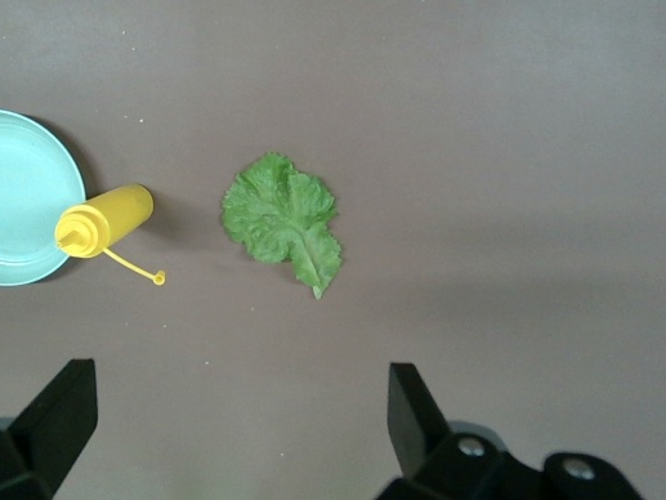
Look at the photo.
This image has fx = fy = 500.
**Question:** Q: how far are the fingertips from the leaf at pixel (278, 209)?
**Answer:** 38.8cm

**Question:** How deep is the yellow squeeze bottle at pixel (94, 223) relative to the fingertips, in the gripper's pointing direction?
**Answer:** 25.5cm

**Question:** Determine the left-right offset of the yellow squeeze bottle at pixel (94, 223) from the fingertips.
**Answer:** left: 14.1cm

